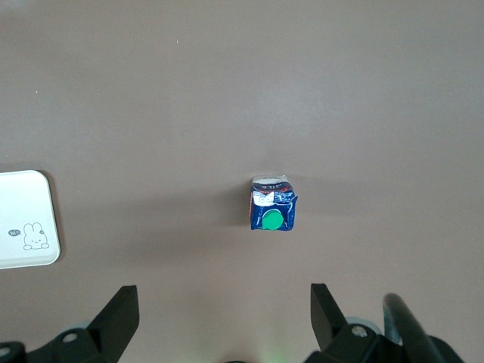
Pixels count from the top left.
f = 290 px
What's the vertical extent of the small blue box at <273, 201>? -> I'd say 20.2 centimeters.
